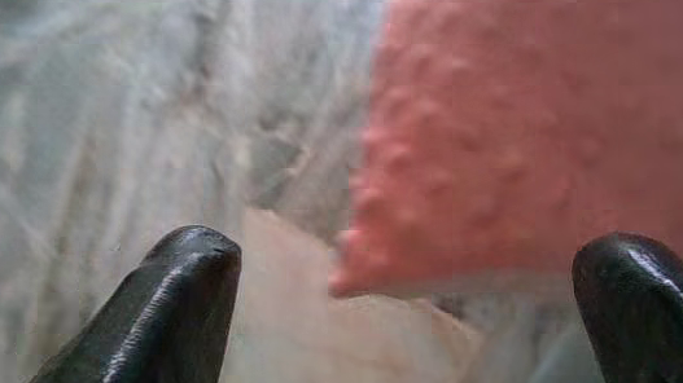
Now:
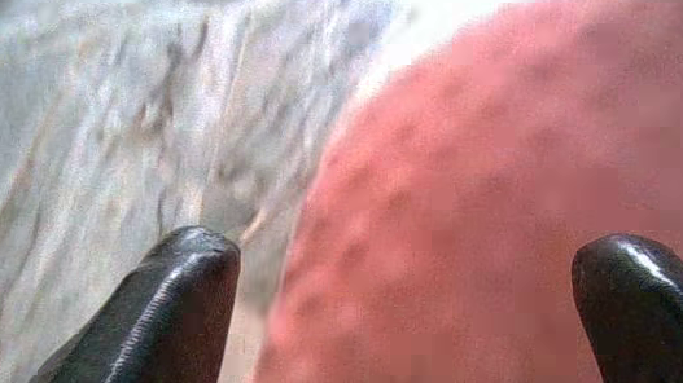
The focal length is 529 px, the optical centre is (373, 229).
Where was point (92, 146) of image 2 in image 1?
[142, 117]
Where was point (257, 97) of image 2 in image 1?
[285, 50]
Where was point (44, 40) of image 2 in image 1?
[79, 31]
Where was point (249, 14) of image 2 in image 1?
out of view
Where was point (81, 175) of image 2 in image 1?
[136, 144]
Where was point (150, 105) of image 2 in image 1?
[188, 72]
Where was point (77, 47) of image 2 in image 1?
[110, 32]
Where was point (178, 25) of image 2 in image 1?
out of view
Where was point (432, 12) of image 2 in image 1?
out of view
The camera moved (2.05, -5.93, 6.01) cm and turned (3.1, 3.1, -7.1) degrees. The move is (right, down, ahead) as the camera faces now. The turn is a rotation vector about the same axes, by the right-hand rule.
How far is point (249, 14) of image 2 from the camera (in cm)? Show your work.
In image 1: out of view, so can't triangulate
Depth: about 84.9 cm
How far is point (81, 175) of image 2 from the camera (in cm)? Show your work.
In image 1: (136, 144)
Lens distortion: small
Without the rotation = (136, 144) rotated by (-3.1, -3.1, 7.1) degrees = (114, 140)
Shift in y = 140 - 175 = -35 px
Pixels from centre = 140 - 229 = -89 px
Depth = (focal length * move down - pixels from centre * move ahead) / shift = (529 * (-5.93) - (-89) * 6.01) / (-35) = (-3136.97 - (-534.89)) / (-35) = -2602.08 / (-35) = 74.3 cm
